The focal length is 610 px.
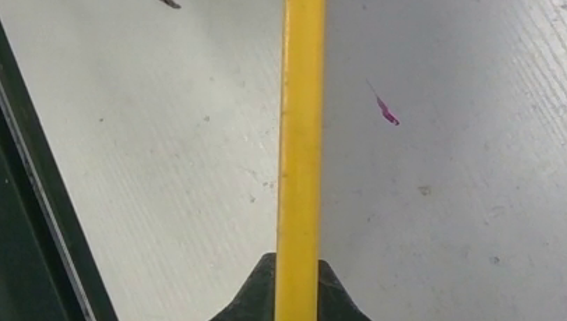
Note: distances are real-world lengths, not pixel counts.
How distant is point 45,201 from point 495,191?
0.270 metres

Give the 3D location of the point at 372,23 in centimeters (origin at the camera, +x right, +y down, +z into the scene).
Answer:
(4.2, -6.4, 28.9)

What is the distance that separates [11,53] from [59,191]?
9.8 centimetres

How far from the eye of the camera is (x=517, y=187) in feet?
0.842

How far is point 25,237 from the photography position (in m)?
0.382

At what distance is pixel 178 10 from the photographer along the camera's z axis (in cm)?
33.8

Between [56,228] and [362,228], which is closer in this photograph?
[362,228]

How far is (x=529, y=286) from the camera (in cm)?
25.2

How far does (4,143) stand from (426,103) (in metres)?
0.270

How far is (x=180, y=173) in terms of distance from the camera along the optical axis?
33.4 centimetres

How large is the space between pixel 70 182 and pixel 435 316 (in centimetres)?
22.7

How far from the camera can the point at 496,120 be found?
0.262m

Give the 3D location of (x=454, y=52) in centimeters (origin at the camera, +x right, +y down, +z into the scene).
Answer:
(7.7, -4.8, 27.1)

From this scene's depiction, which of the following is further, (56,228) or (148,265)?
(56,228)

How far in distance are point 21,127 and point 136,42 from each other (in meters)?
0.105

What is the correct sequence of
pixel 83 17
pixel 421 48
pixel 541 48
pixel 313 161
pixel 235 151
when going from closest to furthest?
1. pixel 313 161
2. pixel 541 48
3. pixel 421 48
4. pixel 235 151
5. pixel 83 17

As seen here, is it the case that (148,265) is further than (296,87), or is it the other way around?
(148,265)

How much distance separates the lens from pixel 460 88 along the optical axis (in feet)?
0.884

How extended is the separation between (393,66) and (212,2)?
0.349 feet

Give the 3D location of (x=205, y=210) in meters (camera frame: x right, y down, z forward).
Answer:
(-0.041, 0.027, 0.325)

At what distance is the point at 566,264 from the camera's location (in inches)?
9.70

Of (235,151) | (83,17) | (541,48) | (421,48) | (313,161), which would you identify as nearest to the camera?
(313,161)

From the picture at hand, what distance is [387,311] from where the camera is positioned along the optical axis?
0.279 metres
